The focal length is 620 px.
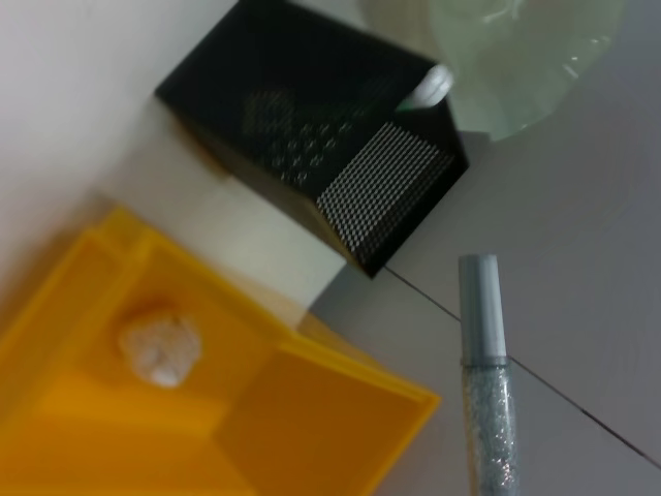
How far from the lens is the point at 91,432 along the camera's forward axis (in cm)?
34.7

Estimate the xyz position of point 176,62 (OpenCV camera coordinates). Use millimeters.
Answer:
(-72, -84, 282)

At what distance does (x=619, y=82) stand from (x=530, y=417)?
251 mm

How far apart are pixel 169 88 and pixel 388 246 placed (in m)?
0.122

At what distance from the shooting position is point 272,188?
268 mm

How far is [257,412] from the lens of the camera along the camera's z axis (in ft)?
1.433

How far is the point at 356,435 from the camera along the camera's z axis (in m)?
0.391

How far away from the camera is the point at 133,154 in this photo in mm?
291

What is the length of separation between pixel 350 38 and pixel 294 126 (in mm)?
45

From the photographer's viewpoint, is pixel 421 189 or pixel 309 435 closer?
pixel 421 189

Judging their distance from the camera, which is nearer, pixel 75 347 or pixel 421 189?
pixel 75 347

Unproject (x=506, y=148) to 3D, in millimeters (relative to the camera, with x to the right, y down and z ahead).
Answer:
(130, -78, 481)

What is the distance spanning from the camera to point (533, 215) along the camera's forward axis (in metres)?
0.452

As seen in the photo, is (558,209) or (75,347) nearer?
(75,347)

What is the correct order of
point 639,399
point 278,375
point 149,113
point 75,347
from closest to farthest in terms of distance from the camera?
point 75,347, point 149,113, point 639,399, point 278,375

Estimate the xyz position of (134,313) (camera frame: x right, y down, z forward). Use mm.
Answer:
(-109, 34, 337)

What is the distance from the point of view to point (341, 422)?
39.9 cm

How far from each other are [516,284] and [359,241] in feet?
0.625

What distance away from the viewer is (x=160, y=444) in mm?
388

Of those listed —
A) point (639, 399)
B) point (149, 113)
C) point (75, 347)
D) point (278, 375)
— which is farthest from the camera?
point (278, 375)

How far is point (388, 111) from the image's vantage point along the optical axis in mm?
230

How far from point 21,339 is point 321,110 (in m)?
0.155

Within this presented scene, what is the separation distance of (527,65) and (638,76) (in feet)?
0.296
